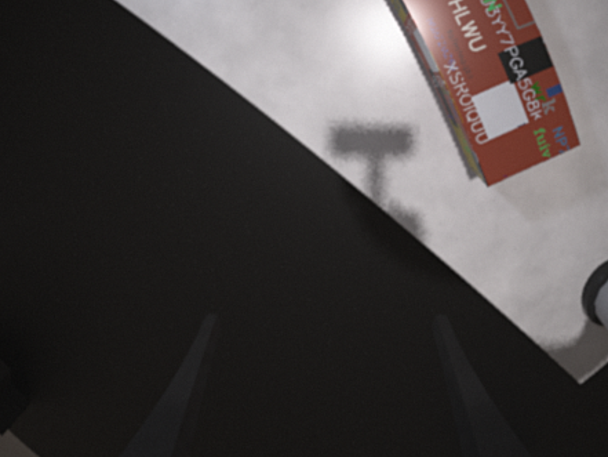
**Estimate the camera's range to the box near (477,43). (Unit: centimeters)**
24.0 cm.

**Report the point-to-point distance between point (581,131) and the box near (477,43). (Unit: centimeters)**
16.7 cm.

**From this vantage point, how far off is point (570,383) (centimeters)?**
122.1 cm.

